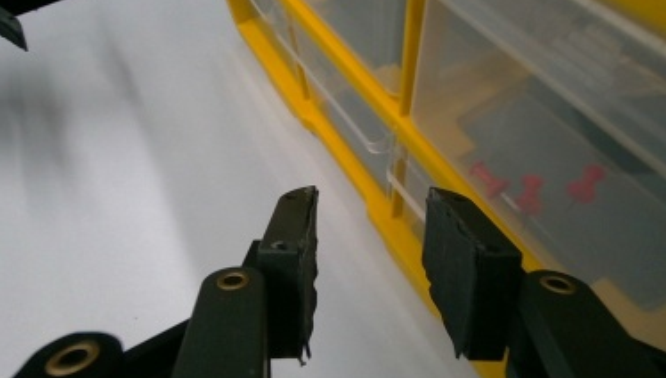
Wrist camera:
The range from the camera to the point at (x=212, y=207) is 30cm.
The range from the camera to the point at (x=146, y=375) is 6cm.
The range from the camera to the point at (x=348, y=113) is 20cm.
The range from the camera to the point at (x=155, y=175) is 32cm.
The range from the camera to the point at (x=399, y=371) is 22cm.
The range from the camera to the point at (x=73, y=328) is 26cm.
